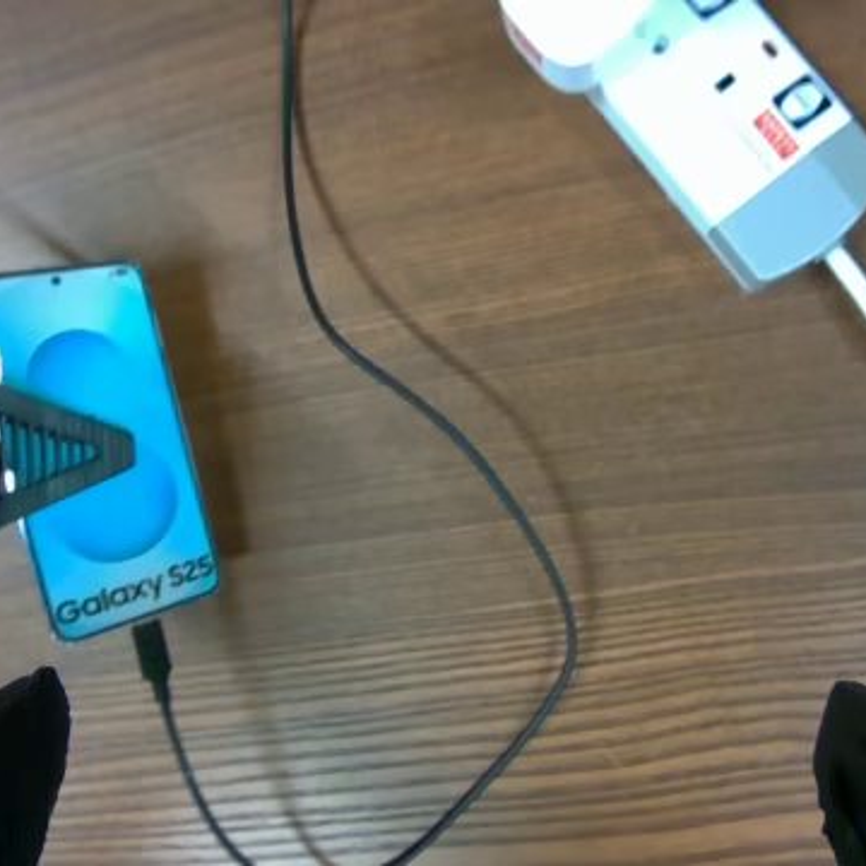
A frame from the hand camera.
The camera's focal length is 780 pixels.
Tell me if the socket seen at 715,121 is further right than the fingers. True or false? True
How far above or below the gripper's pointing line does the socket seen at 715,121 sit in the in-hand camera? Up 5.6 cm
Estimate how much forward motion is left before the fingertips draw even with the socket seen at 715,121. Approx. 24.0 cm
